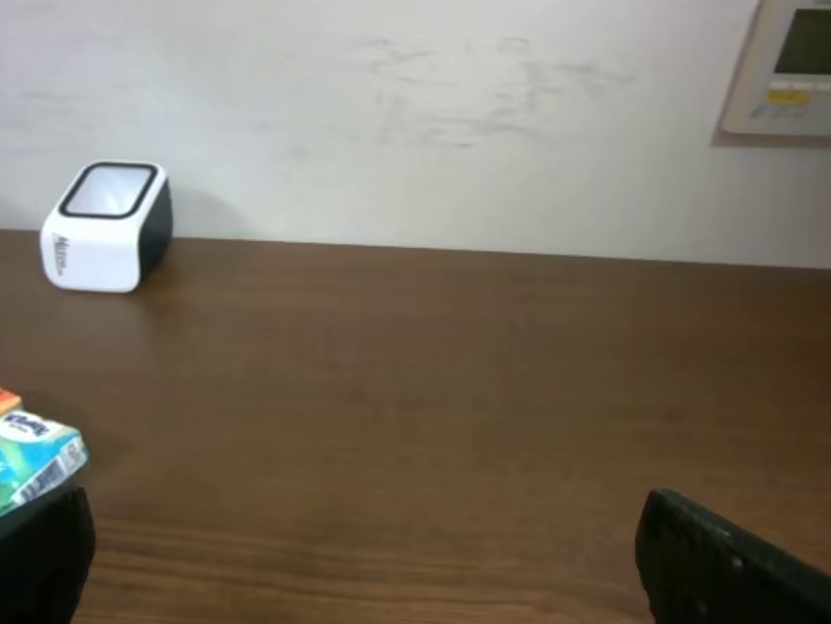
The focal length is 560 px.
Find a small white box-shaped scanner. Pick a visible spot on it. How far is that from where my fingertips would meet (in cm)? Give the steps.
Where the fingertips would meet: at (360, 516), depth ≈ 9.5 cm
Small white box-shaped scanner: at (111, 222), depth ≈ 49.7 cm
Forward = object depth − fingertip depth = 49.7 − 9.5 = 40.2 cm
Right of the fingertips ≈ -22.2 cm
Down from the fingertips ≈ -11.2 cm
Straight-line distance = √(forward² + right² + down²) = √(40.2² + (-22.2)² + (-11.2)²) = 47.3 cm
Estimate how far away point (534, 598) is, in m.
0.265
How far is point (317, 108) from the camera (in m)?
0.572
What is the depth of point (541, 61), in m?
0.539
